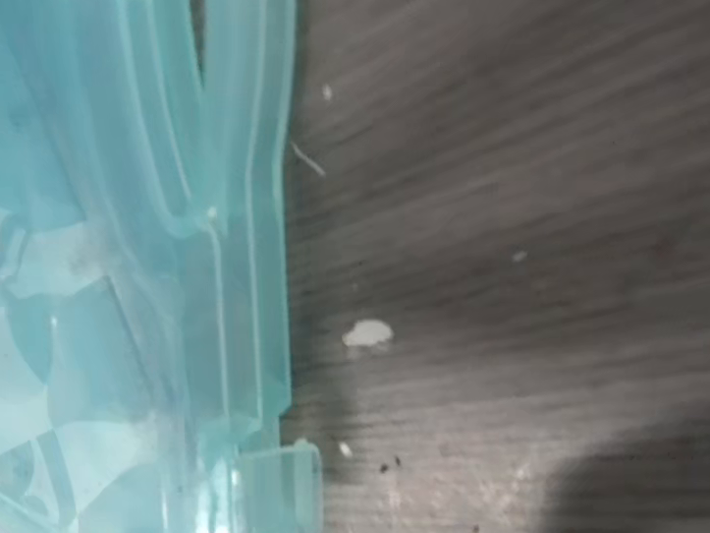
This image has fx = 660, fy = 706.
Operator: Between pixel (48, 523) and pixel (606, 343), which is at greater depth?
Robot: Pixel (48, 523)
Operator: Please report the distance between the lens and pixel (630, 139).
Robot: 3.5 inches
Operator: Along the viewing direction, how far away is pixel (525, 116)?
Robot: 3.7 inches
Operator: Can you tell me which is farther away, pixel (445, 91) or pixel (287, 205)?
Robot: Pixel (287, 205)
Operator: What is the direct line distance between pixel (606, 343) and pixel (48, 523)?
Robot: 5.6 inches
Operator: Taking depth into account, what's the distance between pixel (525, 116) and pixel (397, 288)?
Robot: 1.3 inches
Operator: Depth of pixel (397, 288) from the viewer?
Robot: 4.4 inches
